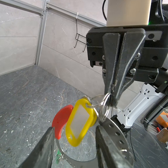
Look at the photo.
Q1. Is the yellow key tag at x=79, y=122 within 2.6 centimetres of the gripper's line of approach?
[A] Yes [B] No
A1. A

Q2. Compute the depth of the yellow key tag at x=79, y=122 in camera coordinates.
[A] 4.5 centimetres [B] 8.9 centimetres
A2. B

